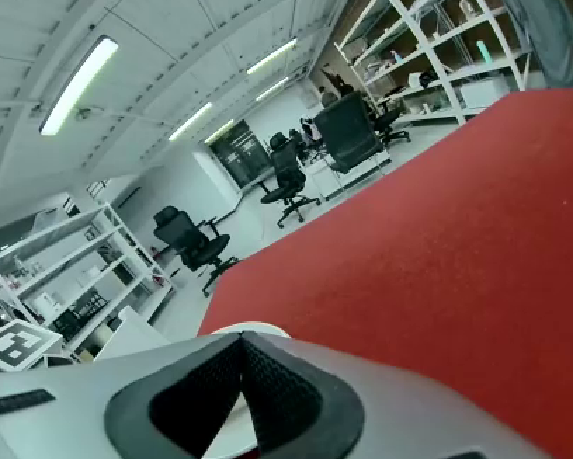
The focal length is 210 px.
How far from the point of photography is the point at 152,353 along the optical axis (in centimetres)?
7.2

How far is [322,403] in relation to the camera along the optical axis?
2.15 inches

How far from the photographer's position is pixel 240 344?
0.095 metres

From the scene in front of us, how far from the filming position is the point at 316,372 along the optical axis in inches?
2.71

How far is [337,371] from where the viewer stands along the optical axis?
0.229ft

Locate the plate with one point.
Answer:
(229, 431)

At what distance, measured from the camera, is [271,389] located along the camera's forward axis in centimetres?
8.0

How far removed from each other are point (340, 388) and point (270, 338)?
0.145 feet

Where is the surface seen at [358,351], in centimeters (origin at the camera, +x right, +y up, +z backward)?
(10.9, -17.5, -28.5)

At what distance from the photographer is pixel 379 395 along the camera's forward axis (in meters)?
0.056

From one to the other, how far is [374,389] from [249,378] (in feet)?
0.209

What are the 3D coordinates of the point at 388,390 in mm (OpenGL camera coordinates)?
(35, -51, -57)

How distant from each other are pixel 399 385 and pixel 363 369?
0.047 feet

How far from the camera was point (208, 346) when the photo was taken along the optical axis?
0.279ft
